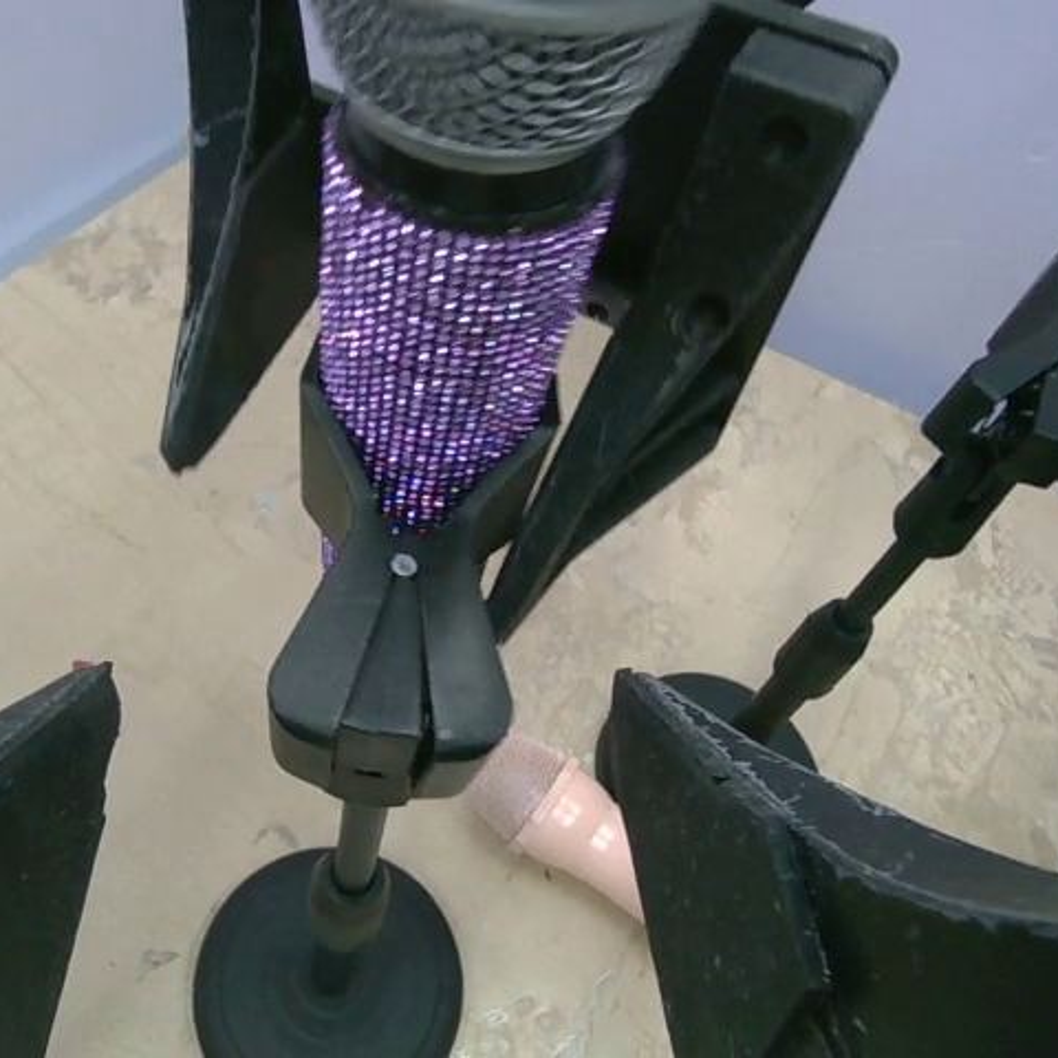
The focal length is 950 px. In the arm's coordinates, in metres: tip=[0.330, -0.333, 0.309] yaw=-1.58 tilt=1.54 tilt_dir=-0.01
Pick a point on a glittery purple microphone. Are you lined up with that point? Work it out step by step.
Glittery purple microphone: at (437, 331)
Spot straight below the gripper: (362, 692)
Gap right in the picture ≈ 0.007 m
Gap up in the picture ≈ 0.034 m
Picture right, in the arm's axes = (cos(yaw), sin(yaw)) = (cos(-1.58), sin(-1.58)) = (-0.009, -1.000)
Picture up, in the arm's axes = (-sin(yaw), cos(yaw)) = (1.000, -0.009)
Move = gap right * picture right + gap up * picture up = 0.007 * (-0.009, -1.000) + 0.034 * (1.000, -0.009) = (0.034, -0.007) m
Goal = tip + move = (0.330, -0.333) + (0.034, -0.007) = (0.364, -0.340) m
Distance to move = sqrt(0.034^2 + (-0.007)^2) = 0.035 m
Lined up (within 0.02 m)? 0.035 >= 0.02, so no
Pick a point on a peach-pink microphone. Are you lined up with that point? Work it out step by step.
Peach-pink microphone: at (558, 810)
Spot straight below the gripper: (362, 692)
Gap right in the picture ≈ 0.094 m
Gap up in the picture ≈ 0.093 m (measured in the arm's xy plane; from this camera angle, the point appears below the landing spot)
Picture right, in the arm's axes = (cos(yaw), sin(yaw)) = (cos(-1.58), sin(-1.58)) = (-0.009, -1.000)
Picture up, in the arm's axes = (-sin(yaw), cos(yaw)) = (1.000, -0.009)
Move = gap right * picture right + gap up * picture up = 0.094 * (-0.009, -1.000) + 0.093 * (1.000, -0.009) = (0.092, -0.095) m
Goal = tip + move = (0.330, -0.333) + (0.092, -0.095) = (0.422, -0.428) m
Distance to move = sqrt(0.092^2 + (-0.095)^2) = 0.132 m
Lined up (within 0.02 m)? 0.132 >= 0.02, so no
